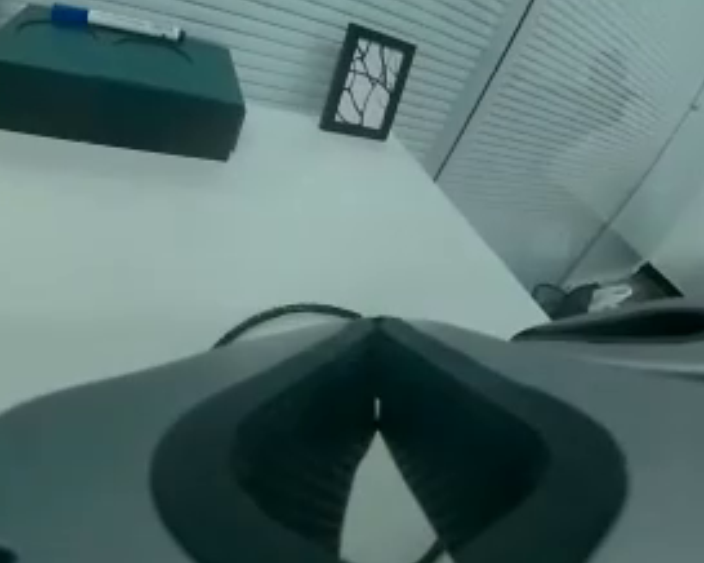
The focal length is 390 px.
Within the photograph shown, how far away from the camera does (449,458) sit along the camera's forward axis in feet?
0.309

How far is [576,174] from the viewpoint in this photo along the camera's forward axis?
3.274 ft

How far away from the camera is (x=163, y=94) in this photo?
0.295m

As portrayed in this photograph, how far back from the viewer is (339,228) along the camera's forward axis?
379 millimetres

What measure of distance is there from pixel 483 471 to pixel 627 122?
1244 millimetres

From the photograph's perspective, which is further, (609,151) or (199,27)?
(609,151)

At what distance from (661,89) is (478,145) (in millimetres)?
749

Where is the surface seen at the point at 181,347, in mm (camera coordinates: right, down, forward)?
(-103, 44, 241)

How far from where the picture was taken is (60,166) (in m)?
0.276

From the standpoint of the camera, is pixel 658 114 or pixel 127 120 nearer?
pixel 127 120

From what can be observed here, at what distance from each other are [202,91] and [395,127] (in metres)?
0.398

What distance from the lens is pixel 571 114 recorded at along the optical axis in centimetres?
78.4

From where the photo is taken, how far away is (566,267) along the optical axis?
1504mm

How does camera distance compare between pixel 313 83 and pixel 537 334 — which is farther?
pixel 313 83

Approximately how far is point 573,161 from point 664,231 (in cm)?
163.4

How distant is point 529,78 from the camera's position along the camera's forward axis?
0.648m

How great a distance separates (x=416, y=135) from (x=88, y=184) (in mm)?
544

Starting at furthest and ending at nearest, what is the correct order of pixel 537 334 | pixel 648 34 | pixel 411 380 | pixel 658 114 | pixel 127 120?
pixel 658 114 → pixel 648 34 → pixel 127 120 → pixel 537 334 → pixel 411 380

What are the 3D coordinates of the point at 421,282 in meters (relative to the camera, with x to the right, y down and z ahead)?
(0.065, 0.003, 0.372)

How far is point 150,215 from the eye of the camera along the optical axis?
29.2cm

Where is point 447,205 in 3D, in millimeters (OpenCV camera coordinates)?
(124, -95, 492)

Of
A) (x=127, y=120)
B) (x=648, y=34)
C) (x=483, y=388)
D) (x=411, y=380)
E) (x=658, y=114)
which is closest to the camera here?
(x=483, y=388)

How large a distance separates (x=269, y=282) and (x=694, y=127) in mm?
1815
